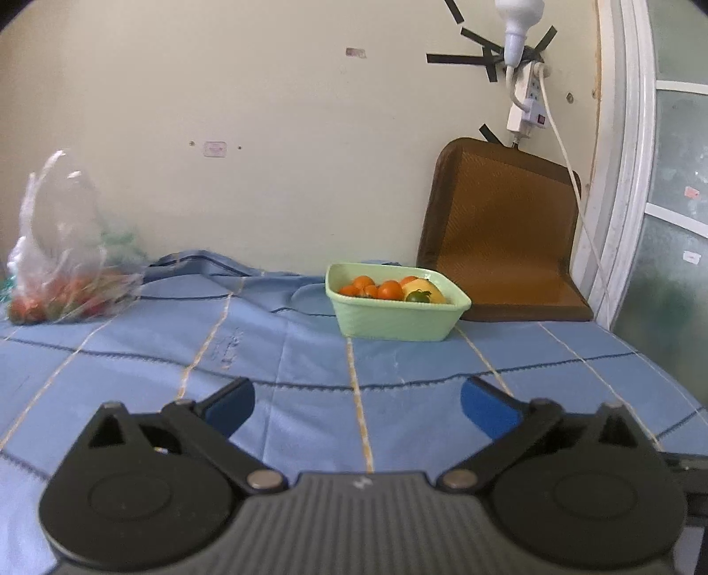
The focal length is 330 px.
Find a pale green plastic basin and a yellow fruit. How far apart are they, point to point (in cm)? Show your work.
Pale green plastic basin: at (359, 316), depth ≈ 35.6 cm
Yellow fruit: at (419, 284), depth ≈ 39.3 cm
Gap across the image ≈ 8.0 cm
Depth gap = 39.3 - 35.6 = 3.7 cm
Straight-line distance = √(gap across the image² + depth gap²) = √(8.0² + 3.7²) = 8.8 cm
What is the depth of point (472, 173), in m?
0.48
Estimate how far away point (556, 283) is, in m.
0.60
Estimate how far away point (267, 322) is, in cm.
37.7
